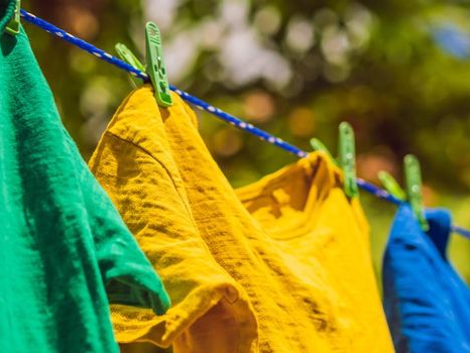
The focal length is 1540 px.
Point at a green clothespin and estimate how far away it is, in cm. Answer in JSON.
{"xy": [157, 65], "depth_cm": 127.4}
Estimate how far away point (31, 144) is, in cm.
109.8
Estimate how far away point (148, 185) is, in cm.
118.5
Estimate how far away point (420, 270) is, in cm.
142.9
